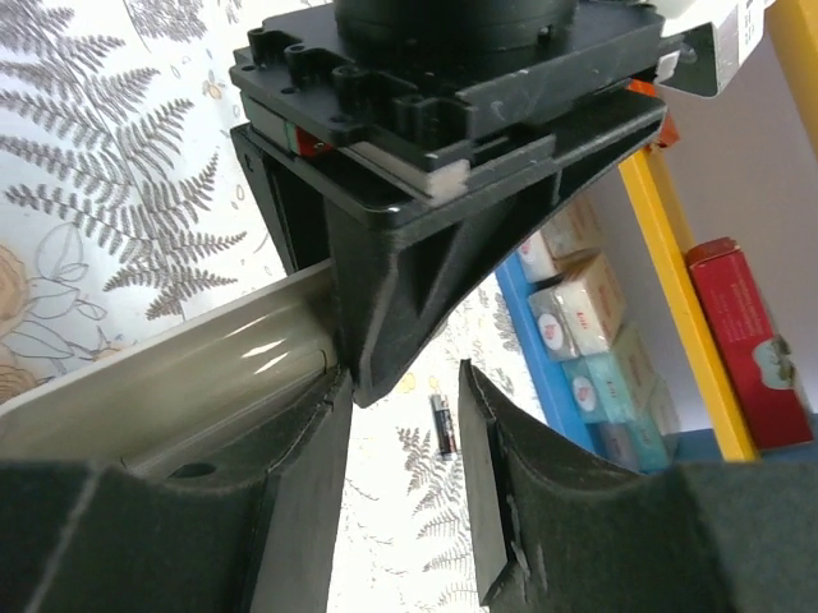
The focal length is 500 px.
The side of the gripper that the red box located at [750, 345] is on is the right.
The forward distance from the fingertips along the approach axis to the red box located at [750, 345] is 17.1cm.
